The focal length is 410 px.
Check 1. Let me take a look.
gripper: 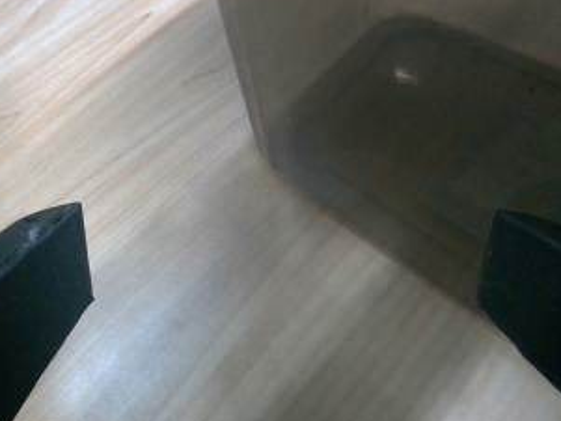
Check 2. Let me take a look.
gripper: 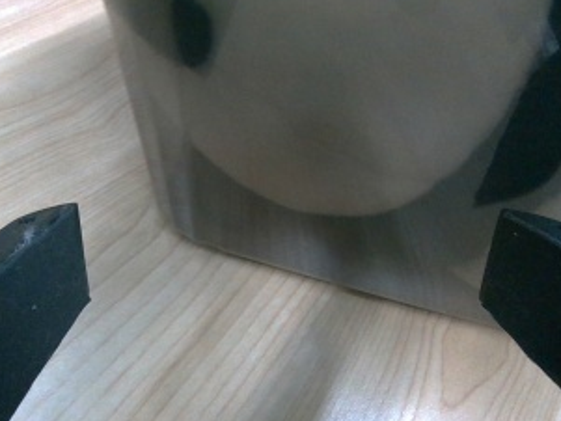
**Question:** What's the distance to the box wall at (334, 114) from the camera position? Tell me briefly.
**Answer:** Approximately 10 centimeters.

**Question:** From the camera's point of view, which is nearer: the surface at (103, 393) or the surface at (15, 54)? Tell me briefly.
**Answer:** The surface at (103, 393), I think.

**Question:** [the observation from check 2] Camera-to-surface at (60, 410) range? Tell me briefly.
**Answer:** Roughly 12 centimeters from the viewpoint.

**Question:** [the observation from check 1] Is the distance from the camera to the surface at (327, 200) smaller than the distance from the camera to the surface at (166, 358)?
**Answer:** no

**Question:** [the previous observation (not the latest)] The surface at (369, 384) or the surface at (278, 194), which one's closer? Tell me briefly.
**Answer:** It looks like the surface at (369, 384) is nearer.

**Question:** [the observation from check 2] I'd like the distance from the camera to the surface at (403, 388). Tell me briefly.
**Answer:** It's roughly 14 centimeters from the lens.

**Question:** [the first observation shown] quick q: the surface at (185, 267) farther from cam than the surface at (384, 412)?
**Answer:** yes

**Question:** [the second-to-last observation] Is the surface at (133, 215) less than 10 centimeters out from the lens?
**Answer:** no

